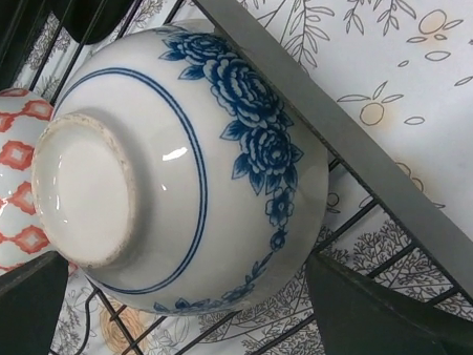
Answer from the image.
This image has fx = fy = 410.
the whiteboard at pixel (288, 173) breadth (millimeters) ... No whiteboard visible
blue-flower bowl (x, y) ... (209, 157)
